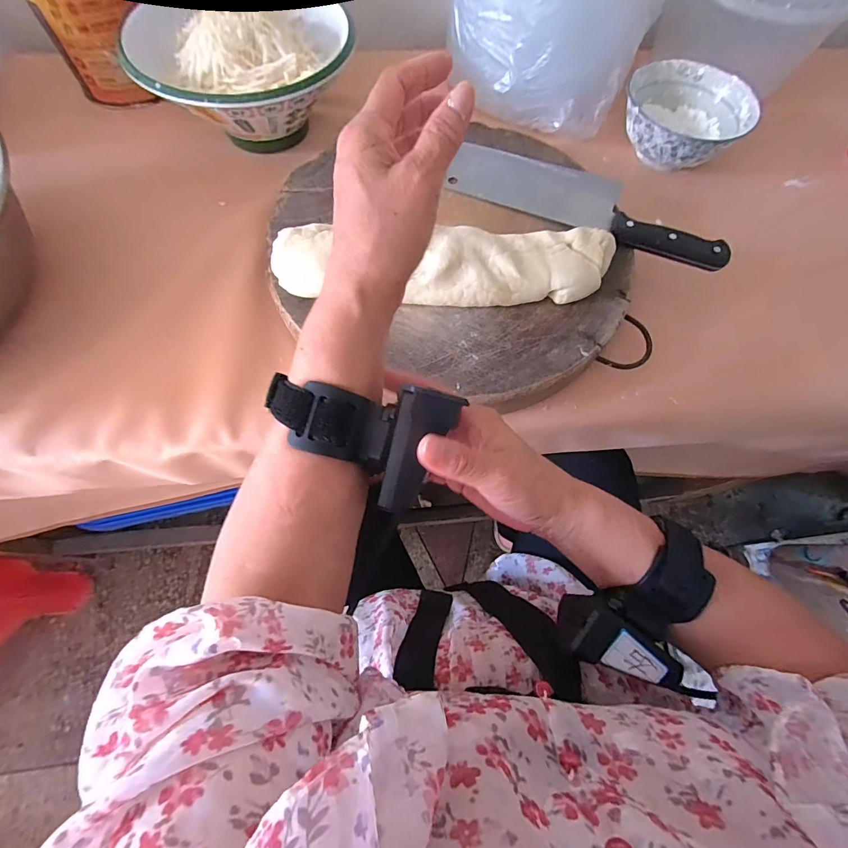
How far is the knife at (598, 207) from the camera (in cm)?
41.0
